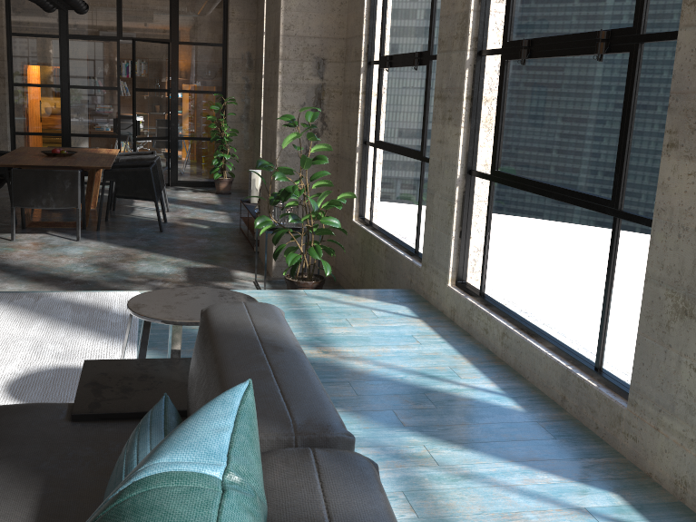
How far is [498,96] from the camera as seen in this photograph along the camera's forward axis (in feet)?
13.3

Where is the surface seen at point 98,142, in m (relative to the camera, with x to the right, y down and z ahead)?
(-4.04, -1.92, 12.85)

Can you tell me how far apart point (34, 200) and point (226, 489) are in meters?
8.06

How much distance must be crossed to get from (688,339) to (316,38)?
16.4ft

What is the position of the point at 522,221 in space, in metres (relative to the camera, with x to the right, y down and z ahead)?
(0.81, -0.19, 3.81)

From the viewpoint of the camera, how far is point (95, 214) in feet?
33.1

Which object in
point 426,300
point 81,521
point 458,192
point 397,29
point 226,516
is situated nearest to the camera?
point 226,516

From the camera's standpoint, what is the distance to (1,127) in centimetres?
1225

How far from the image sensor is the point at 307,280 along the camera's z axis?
6.11m

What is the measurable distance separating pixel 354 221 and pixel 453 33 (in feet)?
7.89

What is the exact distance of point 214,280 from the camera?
701 centimetres

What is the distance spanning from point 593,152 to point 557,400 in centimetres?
101

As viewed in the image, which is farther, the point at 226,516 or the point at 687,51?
the point at 687,51

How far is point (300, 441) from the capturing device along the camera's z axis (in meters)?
1.27

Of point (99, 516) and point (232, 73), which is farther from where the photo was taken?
point (232, 73)

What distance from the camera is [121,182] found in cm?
893

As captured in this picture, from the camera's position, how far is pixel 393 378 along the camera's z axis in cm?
352

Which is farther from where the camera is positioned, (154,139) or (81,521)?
(154,139)

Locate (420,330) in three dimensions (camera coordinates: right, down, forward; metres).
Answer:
(0.38, 0.37, 4.24)

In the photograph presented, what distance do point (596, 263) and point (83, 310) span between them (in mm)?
2612

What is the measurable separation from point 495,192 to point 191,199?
839 cm

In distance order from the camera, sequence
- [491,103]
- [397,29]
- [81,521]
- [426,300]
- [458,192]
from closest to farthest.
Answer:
[81,521]
[491,103]
[458,192]
[426,300]
[397,29]

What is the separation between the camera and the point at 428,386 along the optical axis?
136 inches
